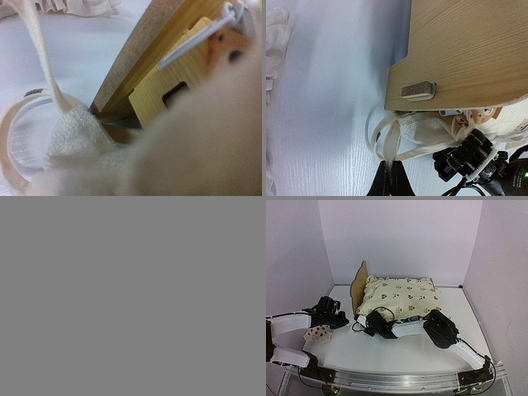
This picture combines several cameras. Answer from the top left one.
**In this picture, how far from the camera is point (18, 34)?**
Roughly 4.3 in.

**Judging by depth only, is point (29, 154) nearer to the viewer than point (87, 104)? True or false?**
true

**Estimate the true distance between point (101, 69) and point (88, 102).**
Just about 1.6 in.

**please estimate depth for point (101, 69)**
I'd estimate 5.4 in.

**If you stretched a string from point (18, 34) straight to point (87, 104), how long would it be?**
My estimate is 4.5 in.

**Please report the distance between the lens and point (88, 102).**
The depth is 4.5 in.

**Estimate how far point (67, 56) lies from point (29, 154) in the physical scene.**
About 3.8 in apart.

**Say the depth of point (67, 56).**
It's 5.0 in away.

